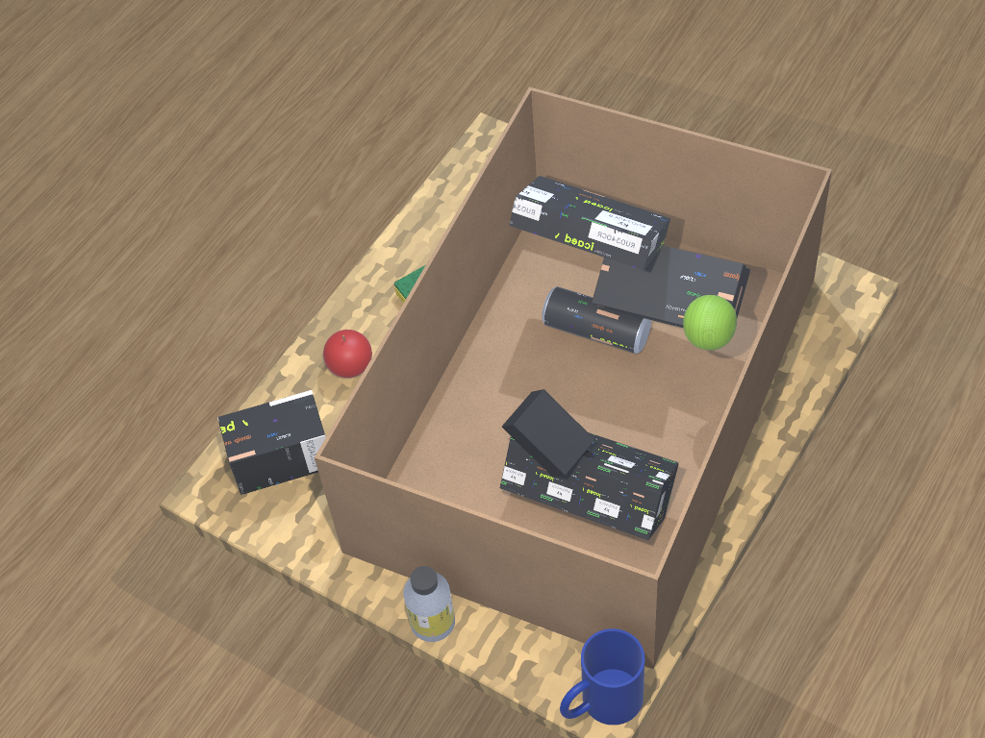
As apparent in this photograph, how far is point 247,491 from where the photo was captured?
2.001 metres

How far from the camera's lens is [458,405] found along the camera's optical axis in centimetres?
205.5

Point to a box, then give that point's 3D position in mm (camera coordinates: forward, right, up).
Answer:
(548, 432), at (1860, 65, -74)

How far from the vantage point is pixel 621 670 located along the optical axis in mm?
1832

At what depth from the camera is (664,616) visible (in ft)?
5.855

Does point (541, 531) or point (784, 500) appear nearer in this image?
point (541, 531)

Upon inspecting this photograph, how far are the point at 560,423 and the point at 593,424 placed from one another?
168mm

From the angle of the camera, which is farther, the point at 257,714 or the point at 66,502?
the point at 66,502

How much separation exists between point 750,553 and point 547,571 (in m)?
1.289

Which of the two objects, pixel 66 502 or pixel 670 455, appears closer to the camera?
pixel 670 455

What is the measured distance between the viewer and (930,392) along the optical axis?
10.297 feet

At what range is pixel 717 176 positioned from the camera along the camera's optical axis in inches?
80.54

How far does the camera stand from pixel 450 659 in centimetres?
185.9

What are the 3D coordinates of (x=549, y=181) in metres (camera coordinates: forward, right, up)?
(2.019, 0.072, 0.236)

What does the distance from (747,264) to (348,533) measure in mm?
663

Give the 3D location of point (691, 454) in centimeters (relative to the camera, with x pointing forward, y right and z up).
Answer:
(199.2, 24.6, -10.5)

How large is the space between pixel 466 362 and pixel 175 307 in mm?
1436

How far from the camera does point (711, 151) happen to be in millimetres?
2013
